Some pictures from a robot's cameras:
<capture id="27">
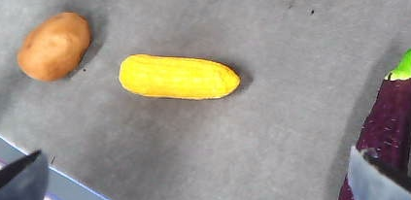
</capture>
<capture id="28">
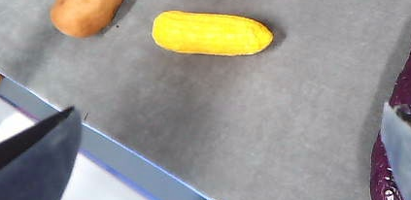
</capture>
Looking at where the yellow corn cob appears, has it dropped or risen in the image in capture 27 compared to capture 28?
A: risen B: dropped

B

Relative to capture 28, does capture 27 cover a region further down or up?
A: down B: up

B

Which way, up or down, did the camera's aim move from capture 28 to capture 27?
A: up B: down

A

